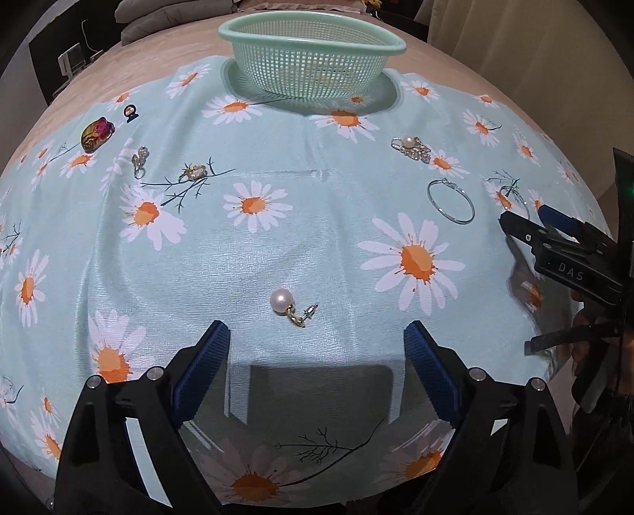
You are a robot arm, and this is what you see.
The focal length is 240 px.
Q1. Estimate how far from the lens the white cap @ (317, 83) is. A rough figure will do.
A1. I can't spot any white cap.

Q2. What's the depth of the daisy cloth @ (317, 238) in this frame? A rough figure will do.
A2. 134 mm.

